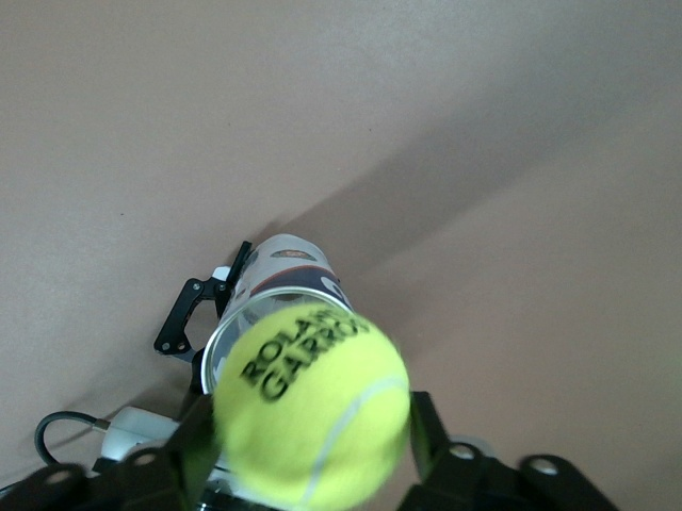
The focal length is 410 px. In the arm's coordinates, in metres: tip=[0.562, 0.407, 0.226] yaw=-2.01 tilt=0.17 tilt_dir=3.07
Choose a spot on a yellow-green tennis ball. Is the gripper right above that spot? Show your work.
Yellow-green tennis ball: at (311, 396)
Spot straight below the gripper: (314, 257)
Gap right in the picture ≈ -0.001 m
Gap up in the picture ≈ 0.030 m (measured in the arm's xy plane; from this camera angle, the point appears below the landing spot)
Picture right, in the arm's axes = (cos(yaw), sin(yaw)) = (cos(-2.01), sin(-2.01)) = (-0.425, -0.905)
Picture up, in the arm's axes = (-sin(yaw), cos(yaw)) = (0.905, -0.425)
Move = gap right × picture right + gap up × picture up = -0.001 × (-0.425, -0.905) + 0.030 × (0.905, -0.425) = (0.028, -0.012) m
Target = tip + move = (0.562, 0.407) + (0.028, -0.012) = (0.590, 0.395) m
Length of the move = √(0.028² + (-0.012)²) = 0.030 m
Lined up (within 0.02 m)? 0.030 ≥ 0.02, so no
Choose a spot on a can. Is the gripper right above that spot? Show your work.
Can: at (288, 272)
Spot straight below the gripper: (314, 257)
Gap right in the picture ≈ -0.015 m
Gap up in the picture ≈ 0.029 m (measured in the arm's xy plane; from this camera angle, the point appears below the landing spot)
Picture right, in the arm's axes = (cos(yaw), sin(yaw)) = (cos(-2.01), sin(-2.01)) = (-0.425, -0.905)
Picture up, in the arm's axes = (-sin(yaw), cos(yaw)) = (0.905, -0.425)
Move = gap right × picture right + gap up × picture up = -0.015 × (-0.425, -0.905) + 0.029 × (0.905, -0.425) = (0.033, 0.001) m
Target = tip + move = (0.562, 0.407) + (0.033, 0.001) = (0.595, 0.408) m
Length of the move = √(0.033² + 0.001²) = 0.033 m
Lined up (within 0.02 m)? 0.033 ≥ 0.02, so no
